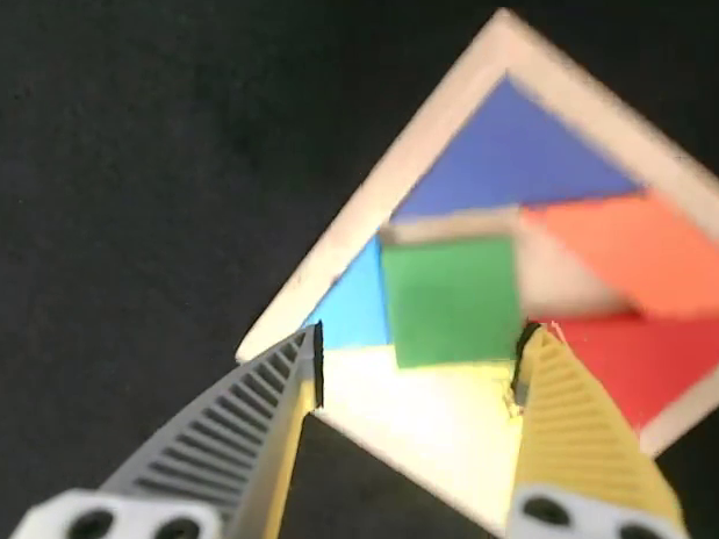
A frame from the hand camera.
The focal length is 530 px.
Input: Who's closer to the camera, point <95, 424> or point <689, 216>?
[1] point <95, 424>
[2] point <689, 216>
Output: 2
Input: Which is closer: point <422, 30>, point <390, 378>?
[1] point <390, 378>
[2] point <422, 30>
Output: 2
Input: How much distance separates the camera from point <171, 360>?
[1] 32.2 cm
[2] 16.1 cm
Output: 2
